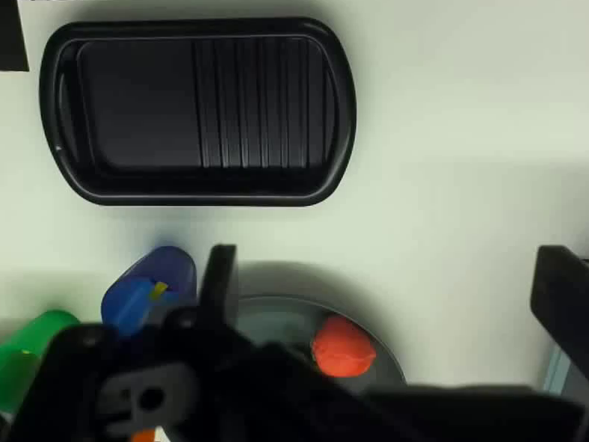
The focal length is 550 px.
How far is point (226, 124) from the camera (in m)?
0.47
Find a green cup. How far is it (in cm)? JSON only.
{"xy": [10, 366], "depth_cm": 50.3}
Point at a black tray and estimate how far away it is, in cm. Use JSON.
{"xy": [199, 107], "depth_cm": 46.6}
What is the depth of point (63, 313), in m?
0.56
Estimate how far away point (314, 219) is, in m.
0.50
